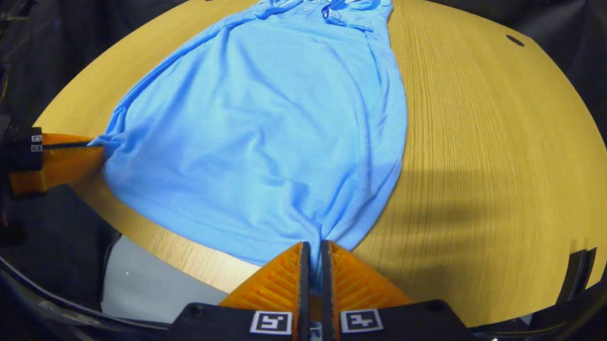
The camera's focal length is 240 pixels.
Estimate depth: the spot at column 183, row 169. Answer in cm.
18 cm.

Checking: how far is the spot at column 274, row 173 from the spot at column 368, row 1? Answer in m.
0.46 m.

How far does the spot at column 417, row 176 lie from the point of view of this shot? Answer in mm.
171 mm.

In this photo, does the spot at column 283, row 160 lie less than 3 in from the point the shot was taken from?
No.

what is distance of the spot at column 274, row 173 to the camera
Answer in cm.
18 cm.

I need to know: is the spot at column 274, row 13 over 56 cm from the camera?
No.

